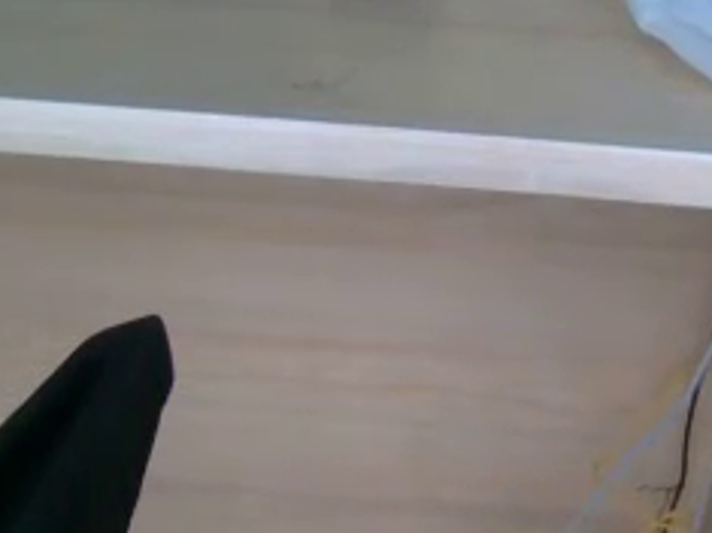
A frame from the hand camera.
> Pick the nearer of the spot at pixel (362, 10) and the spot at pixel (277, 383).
The spot at pixel (362, 10).
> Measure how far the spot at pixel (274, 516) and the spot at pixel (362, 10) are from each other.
701mm.
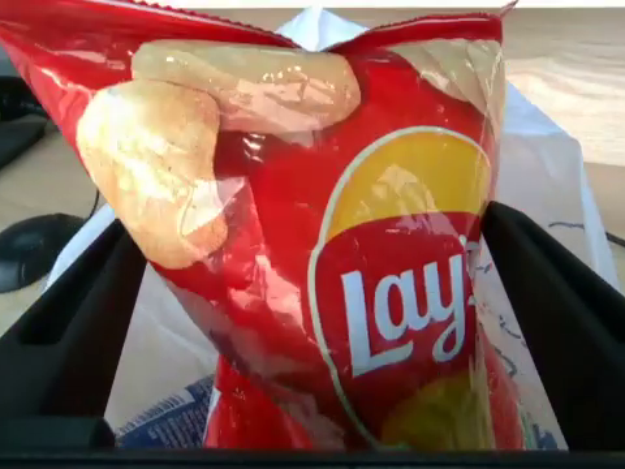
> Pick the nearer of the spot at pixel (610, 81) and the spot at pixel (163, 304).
The spot at pixel (163, 304).
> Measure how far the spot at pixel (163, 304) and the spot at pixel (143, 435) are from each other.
79mm.
